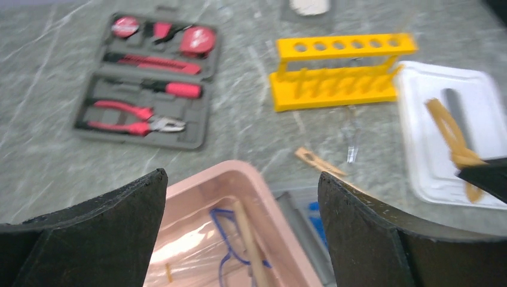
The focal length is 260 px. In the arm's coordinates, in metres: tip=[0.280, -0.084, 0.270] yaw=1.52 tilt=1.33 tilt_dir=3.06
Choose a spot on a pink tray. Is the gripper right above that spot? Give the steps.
Pink tray: pixel (229, 182)
Spot straight below the gripper: (226, 230)
Offset right in the picture ≈ -0.002 m
Offset up in the picture ≈ 0.039 m
Picture right, in the arm's axes = (cos(yaw), sin(yaw)) = (cos(1.52), sin(1.52)) = (0.051, 0.999)
Picture up, in the arm's axes = (-sin(yaw), cos(yaw)) = (-0.999, 0.051)
Move = offset right × picture right + offset up × picture up = -0.002 × (0.051, 0.999) + 0.039 × (-0.999, 0.051) = (-0.039, 0.000) m
Target = tip + move = (0.280, -0.084) + (-0.039, 0.000) = (0.241, -0.084) m
Distance to move = √((-0.039)² + 0.000²) = 0.039 m
Lined up (within 0.02 m)? 0.039 ≥ 0.02, so no
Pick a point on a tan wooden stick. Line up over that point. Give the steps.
Tan wooden stick: pixel (245, 231)
Spot straight below the gripper: (226, 230)
Offset right in the picture ≈ 0.022 m
Offset up in the picture ≈ -0.007 m
Picture right, in the arm's axes = (cos(yaw), sin(yaw)) = (cos(1.52), sin(1.52)) = (0.051, 0.999)
Picture up, in the arm's axes = (-sin(yaw), cos(yaw)) = (-0.999, 0.051)
Move = offset right × picture right + offset up × picture up = 0.022 × (0.051, 0.999) + (-0.007) × (-0.999, 0.051) = (0.008, 0.022) m
Target = tip + move = (0.280, -0.084) + (0.008, 0.022) = (0.288, -0.062) m
Distance to move = √(0.008² + 0.022²) = 0.023 m
Lined up to begin with (within 0.02 m)? 0.023 ≥ 0.02, so no
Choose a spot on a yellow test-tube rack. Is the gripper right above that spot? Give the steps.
Yellow test-tube rack: pixel (321, 88)
Spot straight below the gripper: (226, 230)
Offset right in the picture ≈ 0.157 m
Offset up in the picture ≈ 0.246 m
Picture right, in the arm's axes = (cos(yaw), sin(yaw)) = (cos(1.52), sin(1.52)) = (0.051, 0.999)
Picture up, in the arm's axes = (-sin(yaw), cos(yaw)) = (-0.999, 0.051)
Move = offset right × picture right + offset up × picture up = 0.157 × (0.051, 0.999) + 0.246 × (-0.999, 0.051) = (-0.238, 0.169) m
Target = tip + move = (0.280, -0.084) + (-0.238, 0.169) = (0.042, 0.085) m
Distance to move = √((-0.238)² + 0.169²) = 0.292 m
Lined up (within 0.02 m)? 0.292 ≥ 0.02, so no
